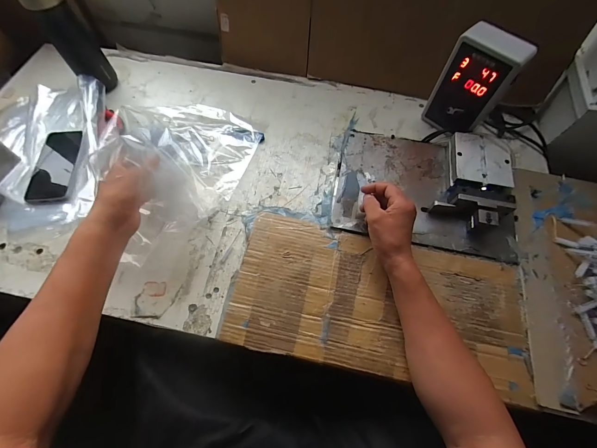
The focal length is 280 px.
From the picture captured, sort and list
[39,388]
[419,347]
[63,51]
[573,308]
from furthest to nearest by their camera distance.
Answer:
[63,51] → [573,308] → [419,347] → [39,388]

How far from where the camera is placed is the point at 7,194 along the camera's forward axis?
0.524 meters

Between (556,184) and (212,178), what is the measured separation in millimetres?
661

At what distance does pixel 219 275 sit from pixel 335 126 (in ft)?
1.287

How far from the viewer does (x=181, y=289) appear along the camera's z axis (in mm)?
459

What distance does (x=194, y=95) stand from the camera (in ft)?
2.162

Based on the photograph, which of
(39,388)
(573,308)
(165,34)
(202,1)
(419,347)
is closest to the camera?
(39,388)

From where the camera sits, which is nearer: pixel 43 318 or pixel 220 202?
pixel 43 318

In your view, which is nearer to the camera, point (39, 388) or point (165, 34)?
point (39, 388)

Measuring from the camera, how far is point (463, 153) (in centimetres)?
51.7

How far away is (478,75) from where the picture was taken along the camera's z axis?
48.1 cm

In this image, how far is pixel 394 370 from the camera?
16.13 inches

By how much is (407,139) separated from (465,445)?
1.665 ft

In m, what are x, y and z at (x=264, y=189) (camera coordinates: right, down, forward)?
(-0.065, -0.067, 0.545)

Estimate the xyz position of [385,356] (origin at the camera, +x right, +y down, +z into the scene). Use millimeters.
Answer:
(127, 193, 415)

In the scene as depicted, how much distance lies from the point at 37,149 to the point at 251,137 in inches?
17.04

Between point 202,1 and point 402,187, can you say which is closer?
point 402,187

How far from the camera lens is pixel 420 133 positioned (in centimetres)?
59.7

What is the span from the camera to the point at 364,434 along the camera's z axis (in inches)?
17.73

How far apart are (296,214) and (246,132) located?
220 millimetres

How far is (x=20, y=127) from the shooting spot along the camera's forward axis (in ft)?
2.028

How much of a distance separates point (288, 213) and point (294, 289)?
0.139 metres

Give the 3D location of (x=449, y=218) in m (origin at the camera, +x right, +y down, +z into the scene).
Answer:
(0.262, -0.010, 0.491)
